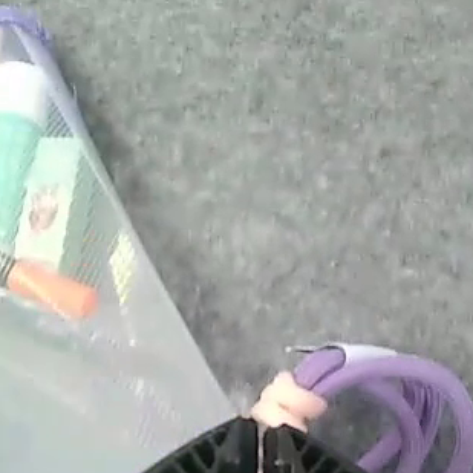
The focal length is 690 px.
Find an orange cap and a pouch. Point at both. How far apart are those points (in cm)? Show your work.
Orange cap: at (32, 280), depth ≈ 22.9 cm
Pouch: at (8, 362), depth ≈ 22.2 cm
Difference across the image ≈ 2.7 cm
Depth difference = 22.9 − 22.2 = 0.7 cm
Distance = √(difference across the image² + depth difference²) = √(2.7² + 0.7²) = 2.8 cm
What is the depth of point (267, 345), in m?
0.225
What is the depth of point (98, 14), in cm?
28.6
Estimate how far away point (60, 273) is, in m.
0.231
